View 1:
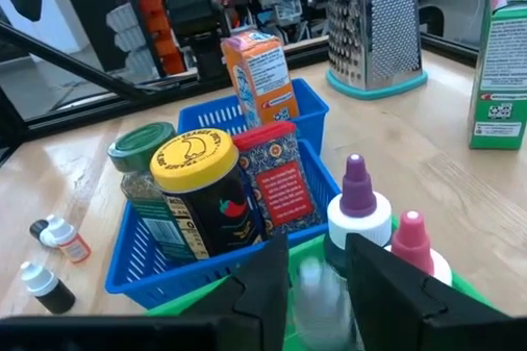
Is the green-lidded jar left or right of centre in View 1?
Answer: Left.
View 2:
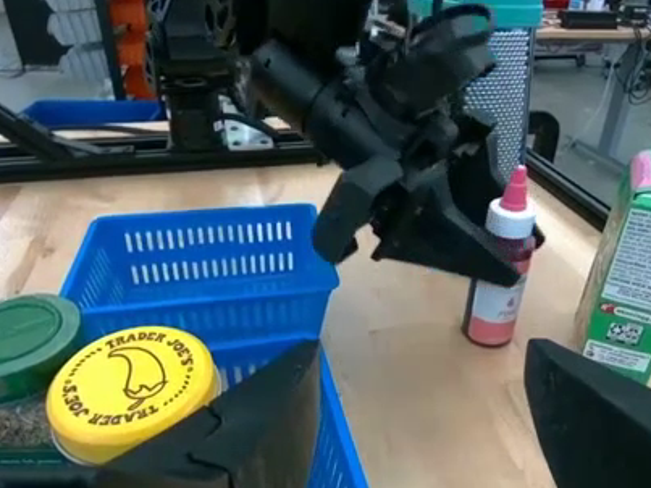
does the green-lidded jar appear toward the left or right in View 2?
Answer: Left.
